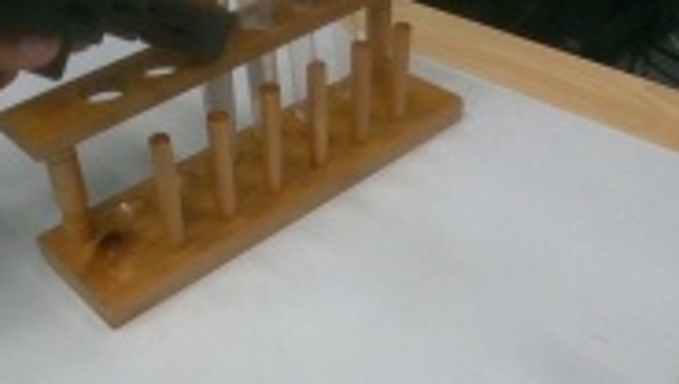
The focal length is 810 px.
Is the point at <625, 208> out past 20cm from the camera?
yes

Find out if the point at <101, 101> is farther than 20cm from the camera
yes

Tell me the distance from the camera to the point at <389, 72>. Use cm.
43.2cm

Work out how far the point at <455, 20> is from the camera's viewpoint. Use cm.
63.0cm

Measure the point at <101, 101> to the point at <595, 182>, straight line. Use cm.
25.2cm

